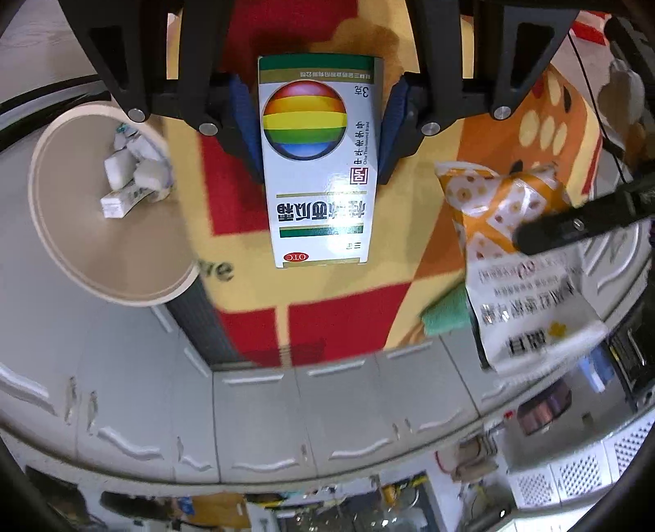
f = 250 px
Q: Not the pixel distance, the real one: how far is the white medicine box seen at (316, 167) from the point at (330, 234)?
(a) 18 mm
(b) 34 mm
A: (b) 34 mm
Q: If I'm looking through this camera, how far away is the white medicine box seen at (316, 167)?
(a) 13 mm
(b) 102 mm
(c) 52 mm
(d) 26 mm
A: (b) 102 mm
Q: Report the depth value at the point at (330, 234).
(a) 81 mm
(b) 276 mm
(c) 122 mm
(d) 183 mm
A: (c) 122 mm
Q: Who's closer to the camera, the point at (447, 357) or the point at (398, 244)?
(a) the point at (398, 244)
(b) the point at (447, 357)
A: (a) the point at (398, 244)
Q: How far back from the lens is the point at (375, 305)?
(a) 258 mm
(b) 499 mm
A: (a) 258 mm
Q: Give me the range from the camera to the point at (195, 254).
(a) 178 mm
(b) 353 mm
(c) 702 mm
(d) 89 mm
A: (a) 178 mm
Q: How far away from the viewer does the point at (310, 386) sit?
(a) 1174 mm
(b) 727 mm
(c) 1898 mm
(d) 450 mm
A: (a) 1174 mm
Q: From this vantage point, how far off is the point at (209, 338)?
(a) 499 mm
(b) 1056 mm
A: (b) 1056 mm
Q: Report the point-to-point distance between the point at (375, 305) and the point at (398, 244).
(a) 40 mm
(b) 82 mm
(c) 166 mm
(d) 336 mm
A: (b) 82 mm
